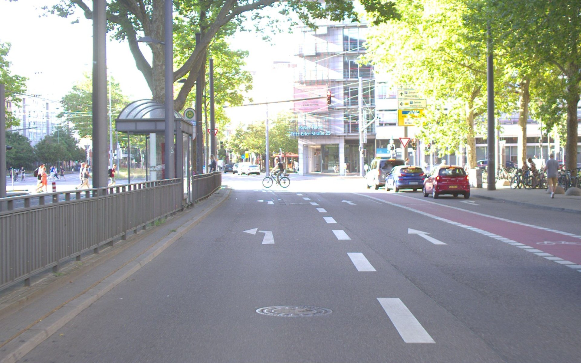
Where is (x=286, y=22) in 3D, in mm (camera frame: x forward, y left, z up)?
(47947, 102, 7131)

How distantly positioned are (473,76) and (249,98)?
49.6ft

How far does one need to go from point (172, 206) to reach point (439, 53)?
3585cm

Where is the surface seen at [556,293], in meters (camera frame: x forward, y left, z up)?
(12.68, -3.28, -1.40)

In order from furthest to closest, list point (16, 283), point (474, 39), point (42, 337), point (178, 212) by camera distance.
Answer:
point (474, 39), point (178, 212), point (16, 283), point (42, 337)

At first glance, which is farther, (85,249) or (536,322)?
(85,249)

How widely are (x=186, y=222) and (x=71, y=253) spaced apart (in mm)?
11827

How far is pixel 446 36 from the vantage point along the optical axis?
59.1 meters

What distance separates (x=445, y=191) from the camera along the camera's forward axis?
1811 inches

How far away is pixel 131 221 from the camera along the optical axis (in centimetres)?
1781

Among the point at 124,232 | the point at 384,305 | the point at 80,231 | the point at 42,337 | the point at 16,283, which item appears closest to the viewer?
the point at 42,337

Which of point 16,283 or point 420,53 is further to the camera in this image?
point 420,53

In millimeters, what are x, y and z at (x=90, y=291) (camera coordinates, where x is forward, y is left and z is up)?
(11729, 2244, -1279)

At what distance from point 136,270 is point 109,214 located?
1.58m

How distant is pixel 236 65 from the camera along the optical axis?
58122mm

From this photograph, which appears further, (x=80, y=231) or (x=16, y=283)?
(x=80, y=231)

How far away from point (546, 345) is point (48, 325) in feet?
14.2

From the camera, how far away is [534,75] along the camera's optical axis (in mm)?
59521

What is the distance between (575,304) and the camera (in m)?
11.7

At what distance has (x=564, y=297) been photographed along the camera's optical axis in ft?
40.6

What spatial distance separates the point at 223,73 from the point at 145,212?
38.6m

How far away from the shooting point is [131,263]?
14.9 metres

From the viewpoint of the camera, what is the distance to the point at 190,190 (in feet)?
95.4
